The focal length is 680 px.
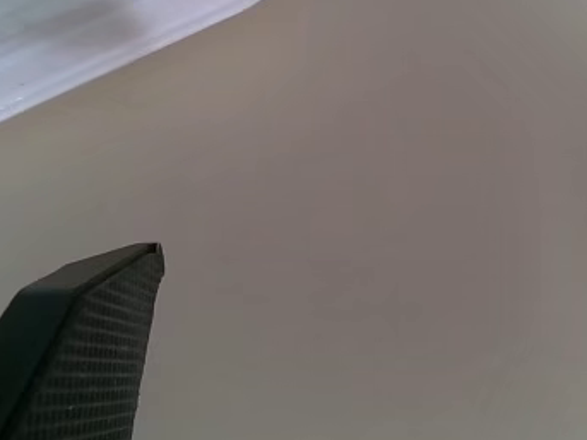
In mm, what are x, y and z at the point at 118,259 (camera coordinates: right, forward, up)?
(-23, 91, -5)

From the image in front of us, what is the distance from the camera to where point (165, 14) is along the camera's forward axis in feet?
0.449

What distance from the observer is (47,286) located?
7.7cm

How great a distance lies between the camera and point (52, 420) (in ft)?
0.217

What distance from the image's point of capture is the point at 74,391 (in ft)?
0.232

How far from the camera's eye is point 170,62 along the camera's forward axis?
14.6 centimetres

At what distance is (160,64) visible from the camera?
0.481ft

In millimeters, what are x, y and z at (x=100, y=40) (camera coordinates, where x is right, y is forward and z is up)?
(-38, 136, 36)

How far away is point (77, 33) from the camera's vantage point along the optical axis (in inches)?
5.17

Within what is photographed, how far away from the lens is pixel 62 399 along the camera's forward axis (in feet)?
0.223

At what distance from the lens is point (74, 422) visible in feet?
0.232

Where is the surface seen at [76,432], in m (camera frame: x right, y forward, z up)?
(-0.022, 0.071, -0.022)
